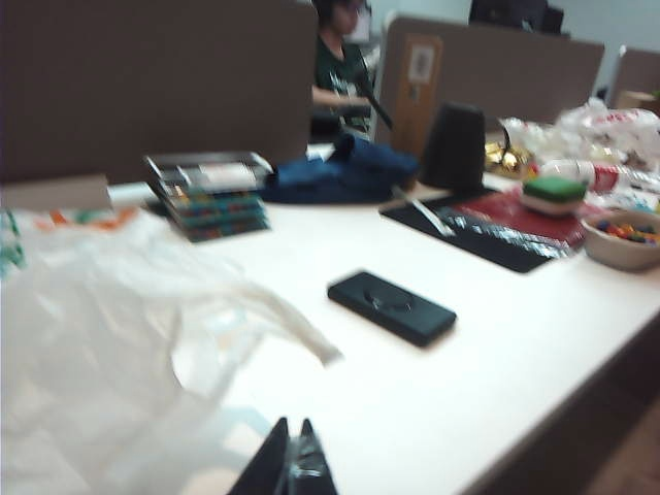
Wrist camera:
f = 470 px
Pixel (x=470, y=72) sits 1.26m from the camera.
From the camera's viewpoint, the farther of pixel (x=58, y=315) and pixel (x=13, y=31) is pixel (x=13, y=31).
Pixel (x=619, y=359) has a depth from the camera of 0.51m.
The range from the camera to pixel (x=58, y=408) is 0.26m.
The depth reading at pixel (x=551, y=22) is 1.80m.
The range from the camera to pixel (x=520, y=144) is 1.24m.
